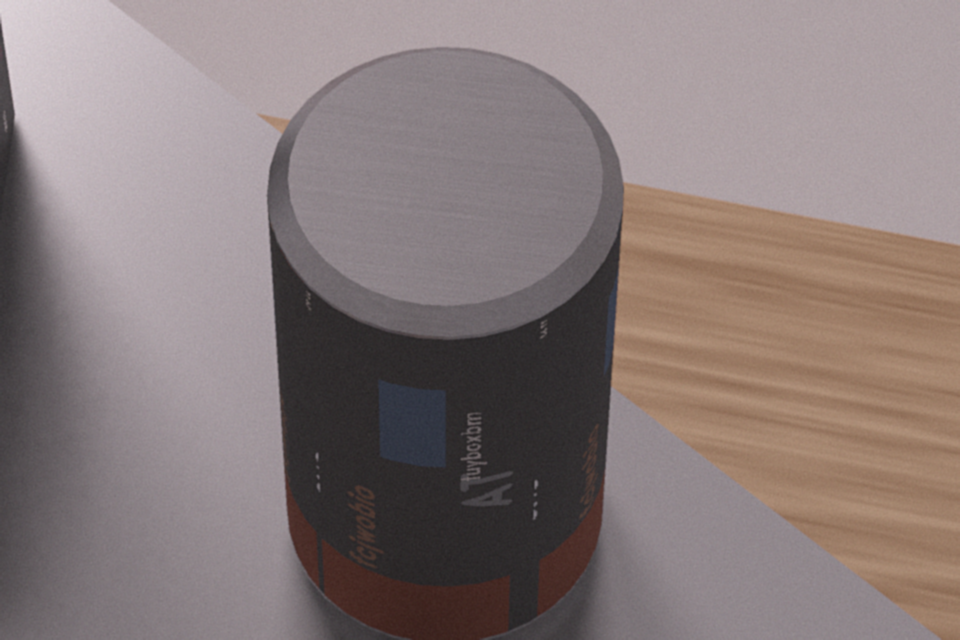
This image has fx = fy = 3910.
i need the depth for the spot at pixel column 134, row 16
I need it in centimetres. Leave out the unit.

235.9

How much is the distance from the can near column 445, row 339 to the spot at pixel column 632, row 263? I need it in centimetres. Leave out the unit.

49.8

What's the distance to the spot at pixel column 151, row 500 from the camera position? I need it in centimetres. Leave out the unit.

82.3

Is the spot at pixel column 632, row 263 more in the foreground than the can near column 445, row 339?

No.

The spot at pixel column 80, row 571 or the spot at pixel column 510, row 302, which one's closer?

spot at pixel column 510, row 302

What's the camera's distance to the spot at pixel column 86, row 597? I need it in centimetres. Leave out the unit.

81.0

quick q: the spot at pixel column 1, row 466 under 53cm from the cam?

No.

